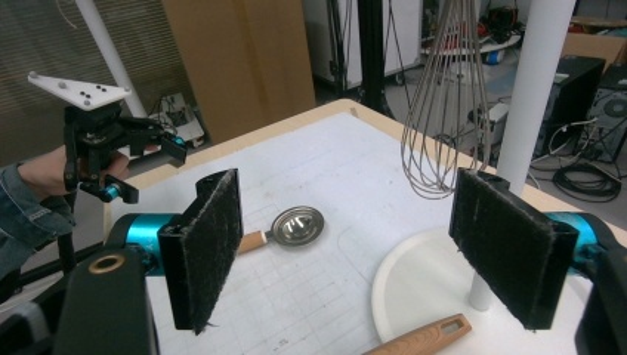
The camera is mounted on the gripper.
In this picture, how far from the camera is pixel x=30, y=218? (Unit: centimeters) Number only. 41
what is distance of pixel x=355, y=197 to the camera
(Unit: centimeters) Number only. 48
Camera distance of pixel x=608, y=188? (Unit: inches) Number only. 50
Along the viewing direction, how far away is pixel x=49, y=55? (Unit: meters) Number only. 2.06
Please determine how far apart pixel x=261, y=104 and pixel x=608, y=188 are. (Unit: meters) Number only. 1.76
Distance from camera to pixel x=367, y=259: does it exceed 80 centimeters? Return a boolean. false
